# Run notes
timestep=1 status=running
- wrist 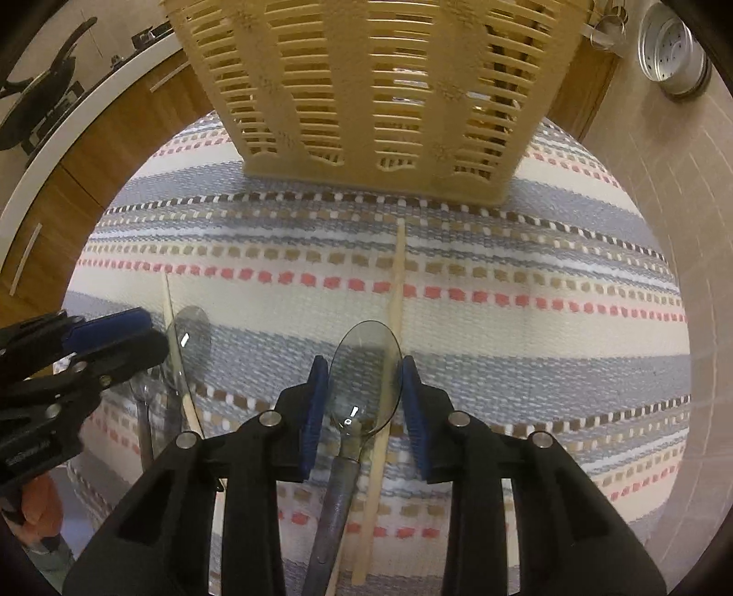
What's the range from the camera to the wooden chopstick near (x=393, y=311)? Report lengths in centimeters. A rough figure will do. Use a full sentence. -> Seen from the camera, the wooden chopstick near (x=393, y=311) lies at a depth of 14 centimeters.
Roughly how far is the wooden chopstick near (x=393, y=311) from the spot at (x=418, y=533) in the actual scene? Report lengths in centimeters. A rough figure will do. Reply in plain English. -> Straight-line distance, the wooden chopstick near (x=393, y=311) to the spot at (x=418, y=533): 12 centimeters.
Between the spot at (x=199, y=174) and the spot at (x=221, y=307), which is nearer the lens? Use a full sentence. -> Between the spot at (x=221, y=307) and the spot at (x=199, y=174), the one that comes first in depth is the spot at (x=221, y=307).
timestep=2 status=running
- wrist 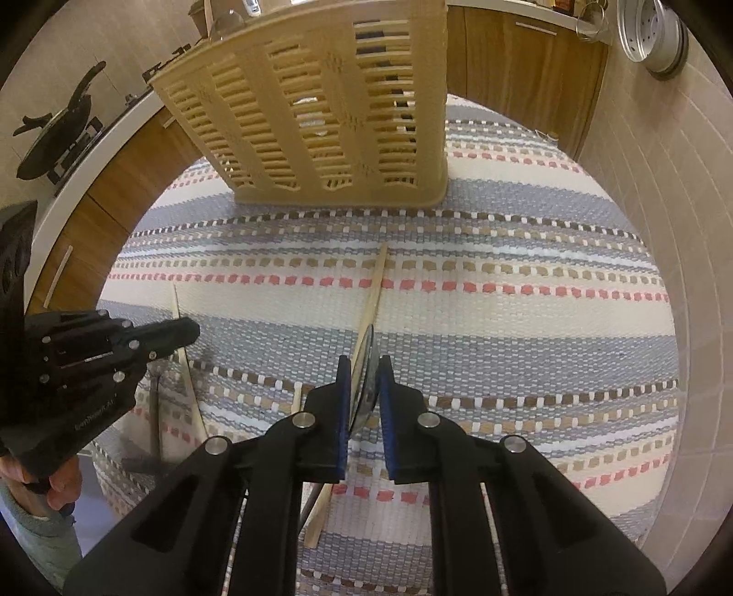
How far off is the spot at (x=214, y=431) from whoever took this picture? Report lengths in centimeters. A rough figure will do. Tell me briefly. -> The depth of the spot at (x=214, y=431) is 16 centimeters.
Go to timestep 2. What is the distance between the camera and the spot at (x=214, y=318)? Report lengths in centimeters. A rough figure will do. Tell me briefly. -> The spot at (x=214, y=318) sits 19 centimeters from the camera.
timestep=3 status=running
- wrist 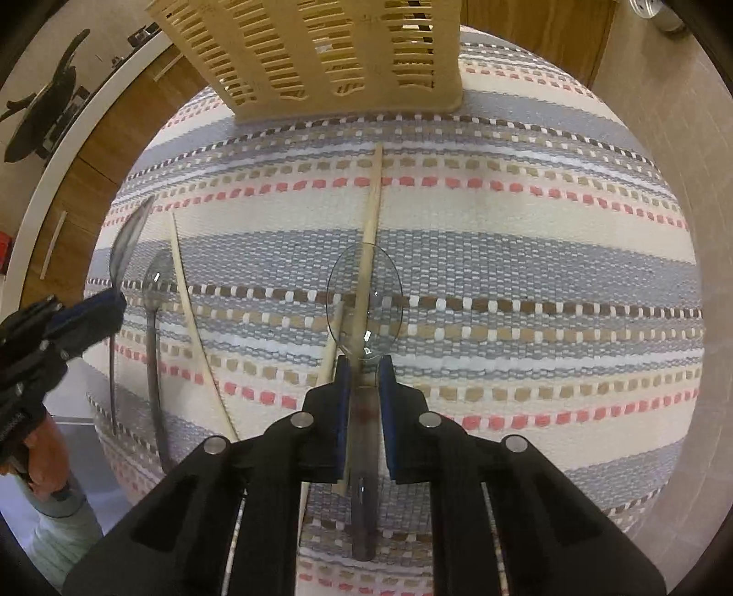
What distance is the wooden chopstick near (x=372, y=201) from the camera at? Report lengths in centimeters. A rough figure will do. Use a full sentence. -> The camera is separated from the wooden chopstick near (x=372, y=201) by 15 centimeters.
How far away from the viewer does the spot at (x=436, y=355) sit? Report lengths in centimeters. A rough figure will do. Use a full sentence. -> The distance from the camera to the spot at (x=436, y=355) is 13 centimeters.
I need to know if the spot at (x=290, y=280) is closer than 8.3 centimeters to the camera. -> No
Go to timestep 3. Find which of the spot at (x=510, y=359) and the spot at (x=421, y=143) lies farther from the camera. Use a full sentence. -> For the spot at (x=510, y=359) versus the spot at (x=421, y=143), the deeper object is the spot at (x=421, y=143).
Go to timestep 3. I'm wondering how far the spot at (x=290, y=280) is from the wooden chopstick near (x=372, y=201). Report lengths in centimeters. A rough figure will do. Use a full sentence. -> The distance separating the wooden chopstick near (x=372, y=201) and the spot at (x=290, y=280) is roughly 6 centimeters.
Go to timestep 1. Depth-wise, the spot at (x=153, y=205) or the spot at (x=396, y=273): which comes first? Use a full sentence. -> From the camera's viewpoint, the closer of the spot at (x=153, y=205) and the spot at (x=396, y=273) is the spot at (x=396, y=273).
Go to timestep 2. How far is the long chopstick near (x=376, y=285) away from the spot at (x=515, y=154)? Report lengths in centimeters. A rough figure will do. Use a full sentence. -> From the long chopstick near (x=376, y=285) to the spot at (x=515, y=154) it is 18 centimeters.
